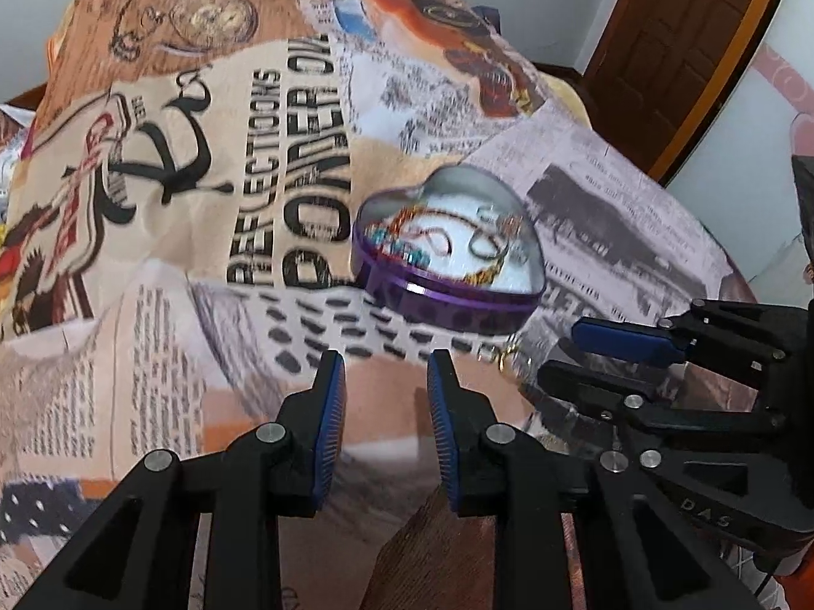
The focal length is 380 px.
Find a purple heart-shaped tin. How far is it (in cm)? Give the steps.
Position in the image: (452, 253)
Edge pixels: (353, 232), (544, 259)
Apparent span = sqrt((544 - 353)**2 + (259 - 232)**2) = 193 px
Actual span ~ 9.8 cm
Depth = focal length * actual span / apparent span = 380 * 9.8 / 193 = 19.3 cm
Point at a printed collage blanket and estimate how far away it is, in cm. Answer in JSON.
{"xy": [172, 240], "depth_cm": 16.2}
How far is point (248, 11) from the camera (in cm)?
41.8
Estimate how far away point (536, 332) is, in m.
0.189
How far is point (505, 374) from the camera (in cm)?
17.2
